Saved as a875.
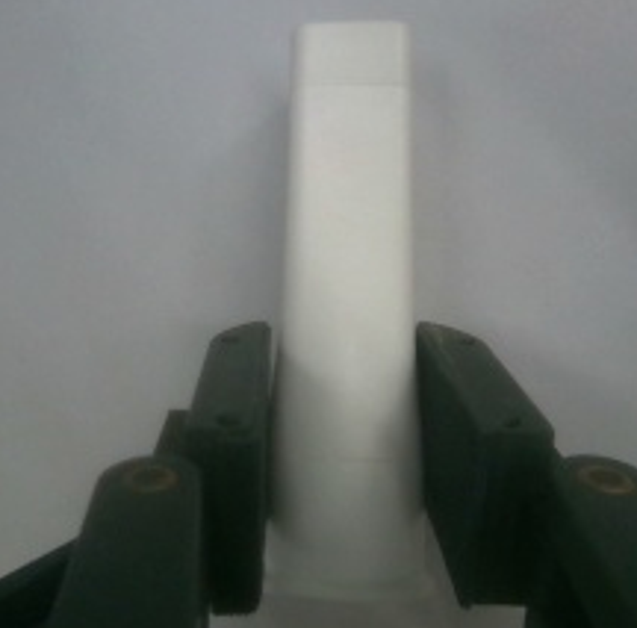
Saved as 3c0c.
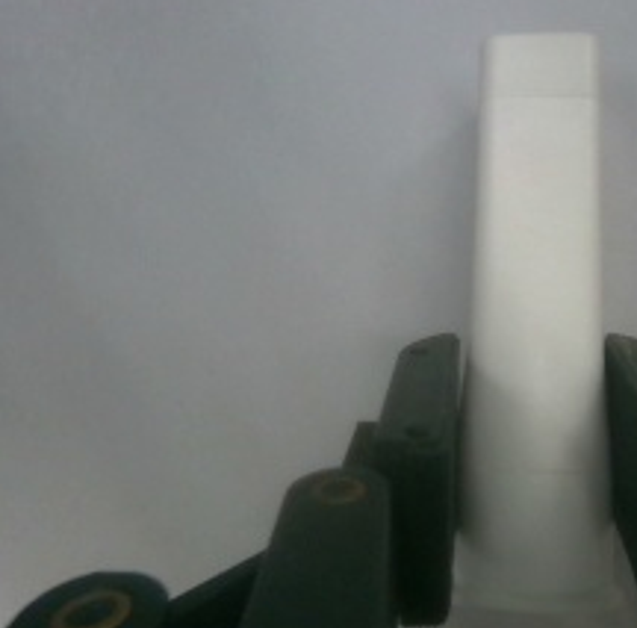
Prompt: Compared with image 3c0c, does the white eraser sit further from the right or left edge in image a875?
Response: right

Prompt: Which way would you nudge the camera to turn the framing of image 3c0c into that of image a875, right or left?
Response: right

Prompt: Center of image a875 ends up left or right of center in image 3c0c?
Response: right

